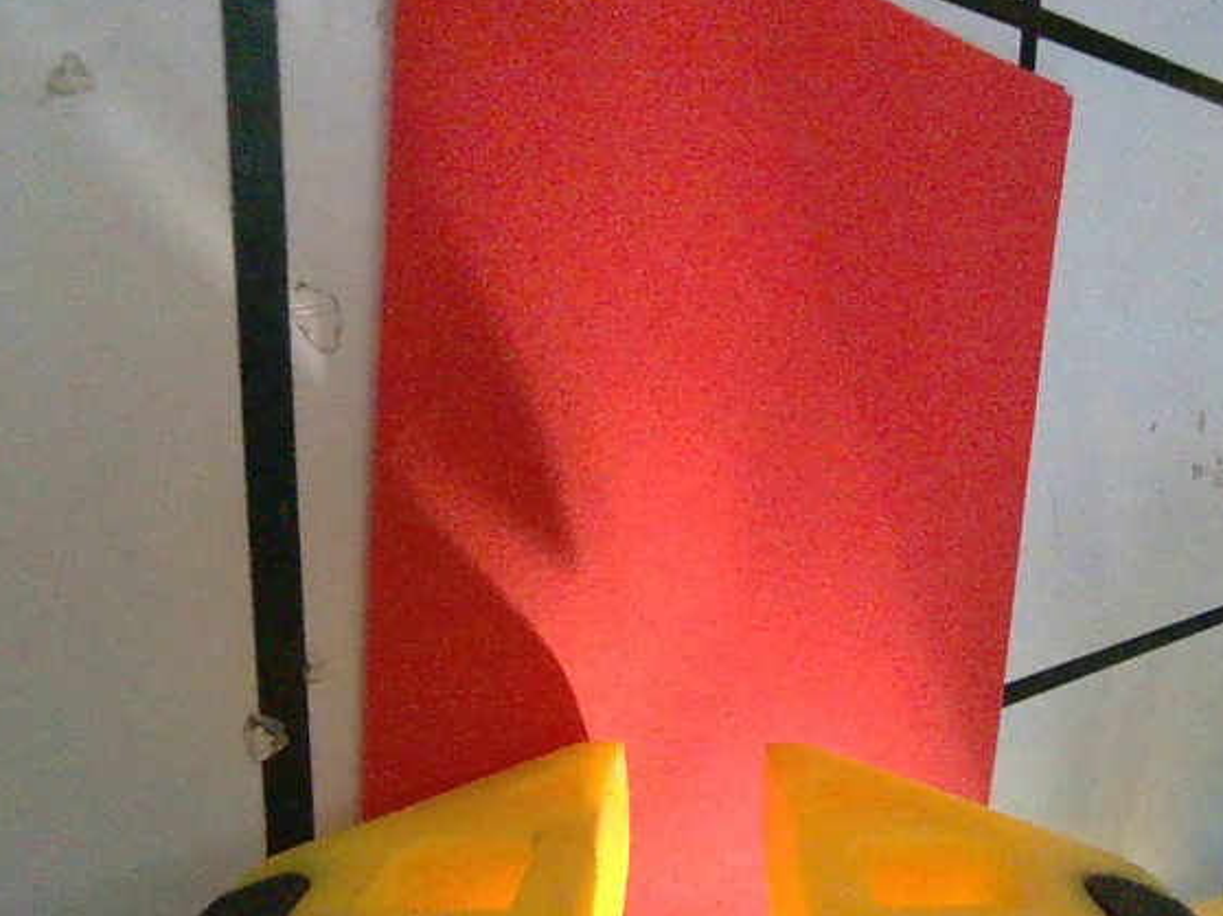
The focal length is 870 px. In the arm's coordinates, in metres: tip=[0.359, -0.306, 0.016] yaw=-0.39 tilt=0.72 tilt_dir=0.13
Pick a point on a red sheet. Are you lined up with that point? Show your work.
Red sheet: pixel (722, 220)
Where the gripper would land if lowered vertically: (661, 764)
Error right in the image: about 0.008 m
Error up in the image: about 0.060 m
Image right, in the arm's axes = (cos(yaw), sin(yaw)) = (cos(-0.39), sin(-0.39)) = (0.925, -0.380)
Image up, in the arm's axes = (-sin(yaw), cos(yaw)) = (0.380, 0.925)
Move = error right * image right + error up * image up = 0.008 * (0.925, -0.380) + 0.060 * (0.380, 0.925) = (0.030, 0.052) m
Goal = tip + move = (0.359, -0.306) + (0.030, 0.052) = (0.389, -0.254) m
Length of the move = sqrt(0.030^2 + 0.052^2) = 0.060 m
Lined up (within 0.02 m)? 0.060 >= 0.02, so no
